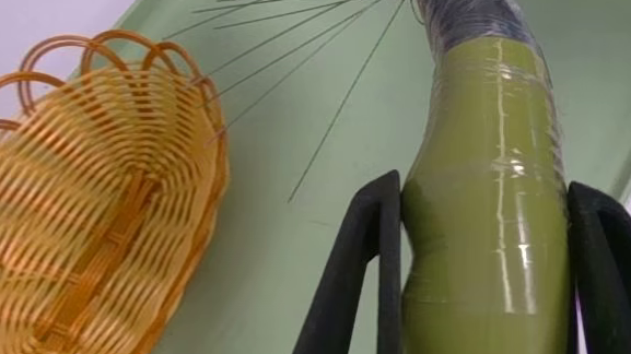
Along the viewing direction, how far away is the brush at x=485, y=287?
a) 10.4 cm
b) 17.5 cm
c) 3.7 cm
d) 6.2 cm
a)
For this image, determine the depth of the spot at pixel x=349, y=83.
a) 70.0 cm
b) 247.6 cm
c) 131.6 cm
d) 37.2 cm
d)
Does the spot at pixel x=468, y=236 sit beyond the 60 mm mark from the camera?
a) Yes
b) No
a)
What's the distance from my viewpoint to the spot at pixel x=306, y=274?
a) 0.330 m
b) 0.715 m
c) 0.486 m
a)
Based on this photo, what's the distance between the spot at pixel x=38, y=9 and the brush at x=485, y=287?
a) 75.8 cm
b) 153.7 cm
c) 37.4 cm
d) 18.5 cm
c)
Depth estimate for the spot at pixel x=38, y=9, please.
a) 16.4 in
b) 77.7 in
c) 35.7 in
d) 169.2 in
a)
